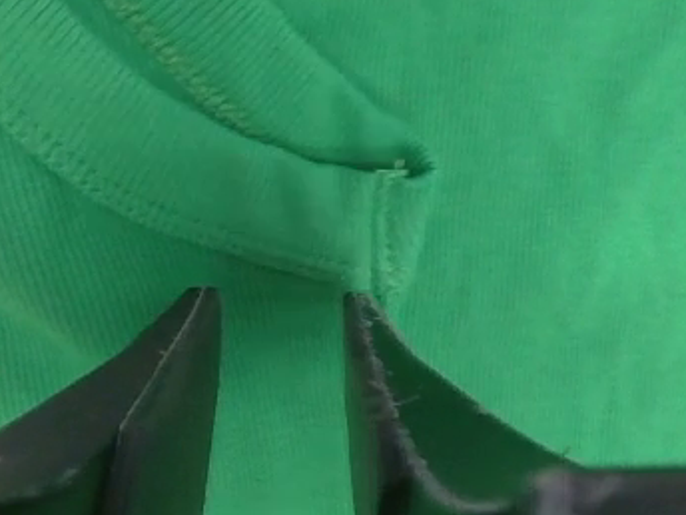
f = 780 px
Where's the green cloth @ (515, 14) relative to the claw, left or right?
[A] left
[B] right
B
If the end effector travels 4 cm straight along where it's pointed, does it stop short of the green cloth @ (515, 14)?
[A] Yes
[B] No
A
